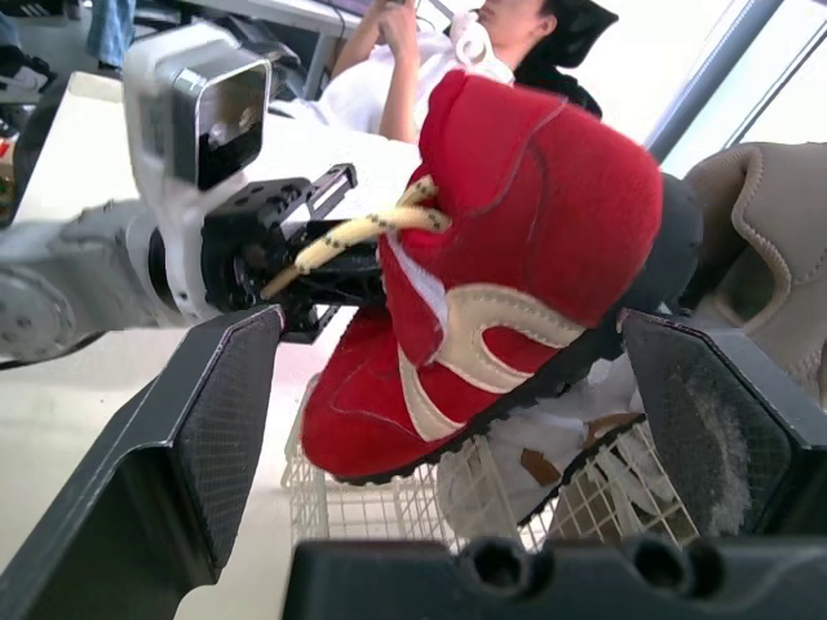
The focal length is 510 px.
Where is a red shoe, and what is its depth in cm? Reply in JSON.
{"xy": [504, 286], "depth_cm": 11.3}
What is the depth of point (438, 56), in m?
1.038
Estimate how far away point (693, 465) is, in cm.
7.8
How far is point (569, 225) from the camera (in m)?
0.098
